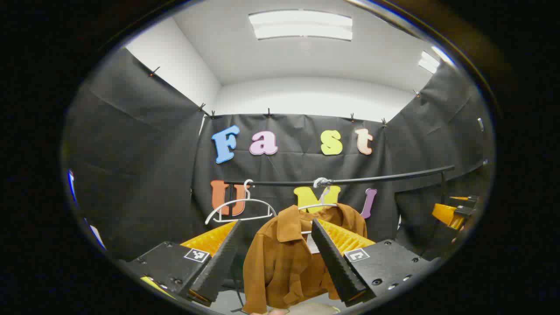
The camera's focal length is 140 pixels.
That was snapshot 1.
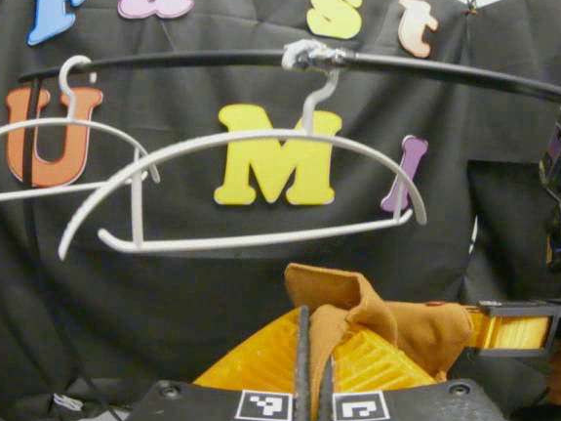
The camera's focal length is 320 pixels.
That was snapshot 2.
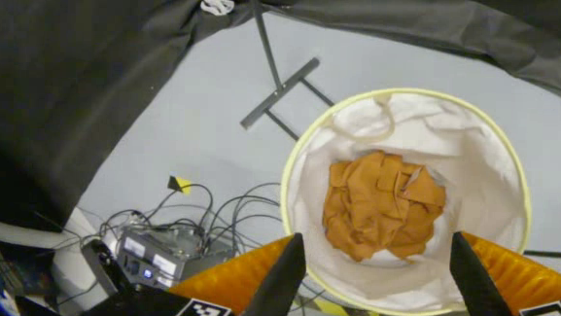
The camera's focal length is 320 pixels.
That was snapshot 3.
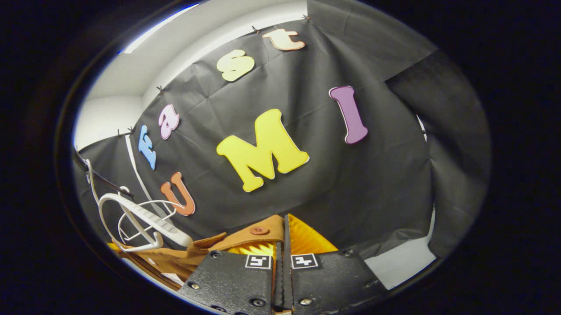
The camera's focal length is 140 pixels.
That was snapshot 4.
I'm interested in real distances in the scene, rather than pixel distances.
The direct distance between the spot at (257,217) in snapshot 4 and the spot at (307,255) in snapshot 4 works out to 25.3 inches.
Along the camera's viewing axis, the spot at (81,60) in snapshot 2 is 10.7 inches out.
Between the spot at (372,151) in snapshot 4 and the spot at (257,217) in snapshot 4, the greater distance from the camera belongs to the spot at (257,217) in snapshot 4.
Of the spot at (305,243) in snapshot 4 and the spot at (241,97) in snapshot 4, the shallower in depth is the spot at (305,243) in snapshot 4.
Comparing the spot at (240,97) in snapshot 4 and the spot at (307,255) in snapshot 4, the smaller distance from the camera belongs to the spot at (307,255) in snapshot 4.
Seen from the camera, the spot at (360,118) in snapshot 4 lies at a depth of 20.3 inches.
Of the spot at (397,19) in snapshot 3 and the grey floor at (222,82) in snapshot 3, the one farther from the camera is the grey floor at (222,82) in snapshot 3.
